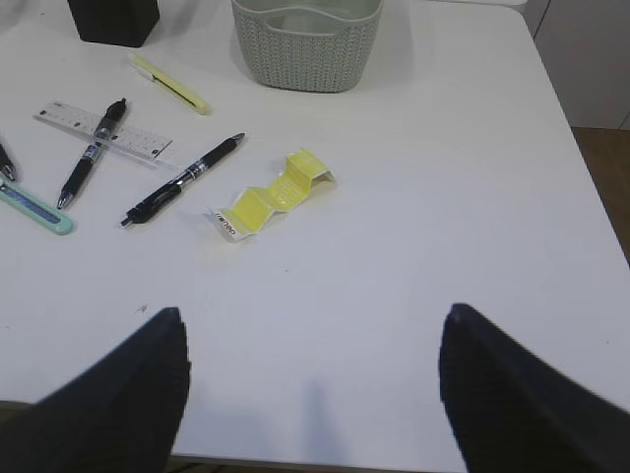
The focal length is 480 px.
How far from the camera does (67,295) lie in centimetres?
36.9

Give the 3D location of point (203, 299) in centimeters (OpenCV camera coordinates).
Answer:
(-8.8, 6.2, 37.3)

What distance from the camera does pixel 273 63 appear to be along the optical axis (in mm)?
504

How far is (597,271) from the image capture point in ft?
1.337

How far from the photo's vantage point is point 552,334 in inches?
14.60

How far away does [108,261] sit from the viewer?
389mm

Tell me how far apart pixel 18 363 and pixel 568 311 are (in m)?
0.407

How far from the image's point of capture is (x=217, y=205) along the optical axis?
16.98 inches

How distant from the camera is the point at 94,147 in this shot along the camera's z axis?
0.454 m

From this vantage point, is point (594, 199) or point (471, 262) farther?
point (594, 199)

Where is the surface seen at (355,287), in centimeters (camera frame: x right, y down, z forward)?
(3.1, 5.5, 38.7)

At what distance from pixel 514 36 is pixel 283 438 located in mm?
560

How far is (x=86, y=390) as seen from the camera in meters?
0.081

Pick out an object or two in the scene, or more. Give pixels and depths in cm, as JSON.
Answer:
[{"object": "paper", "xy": [254, 208], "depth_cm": 41.9}]

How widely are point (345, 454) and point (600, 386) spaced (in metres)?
0.191

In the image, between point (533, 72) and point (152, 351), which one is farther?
point (533, 72)

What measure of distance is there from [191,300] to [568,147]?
401mm

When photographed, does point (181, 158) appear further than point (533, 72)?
No
